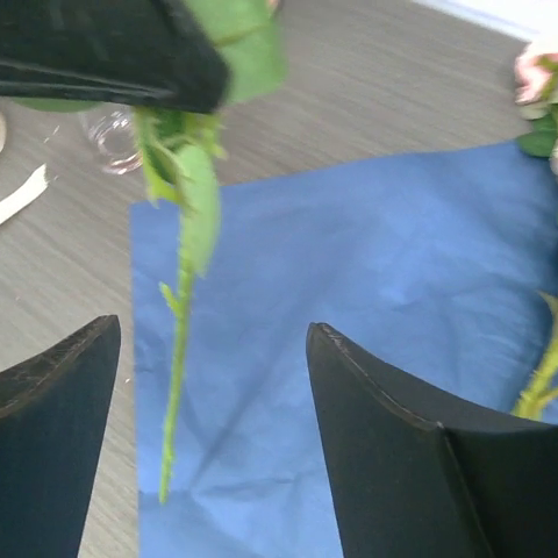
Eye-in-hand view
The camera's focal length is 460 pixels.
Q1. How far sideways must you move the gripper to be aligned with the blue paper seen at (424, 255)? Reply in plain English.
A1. Maybe 18.4 cm to the right.

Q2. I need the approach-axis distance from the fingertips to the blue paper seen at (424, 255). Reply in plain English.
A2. About 19.3 cm along the axis.

